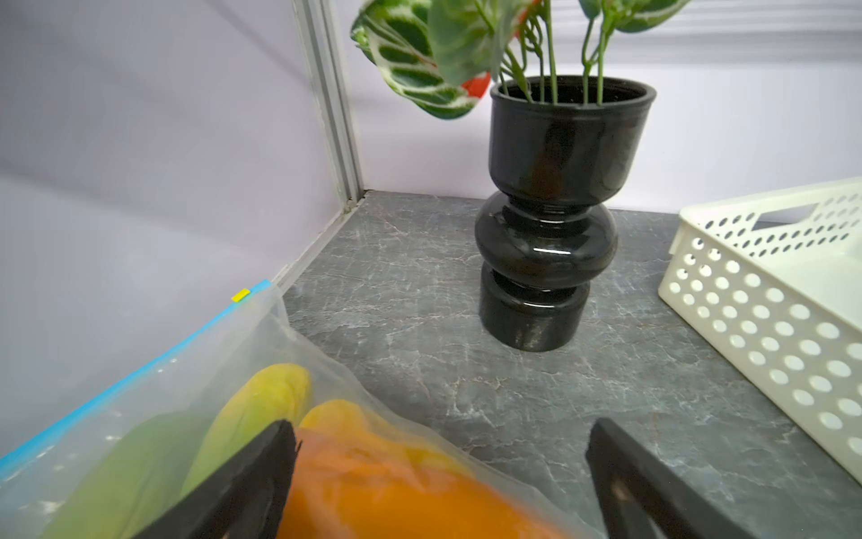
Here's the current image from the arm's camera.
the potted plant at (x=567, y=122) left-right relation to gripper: right
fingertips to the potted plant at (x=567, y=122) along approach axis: 4.3in
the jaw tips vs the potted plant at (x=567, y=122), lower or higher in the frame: lower
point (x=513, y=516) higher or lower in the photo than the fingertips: lower
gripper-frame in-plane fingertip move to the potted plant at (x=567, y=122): right by 2.7in and up by 3.1in
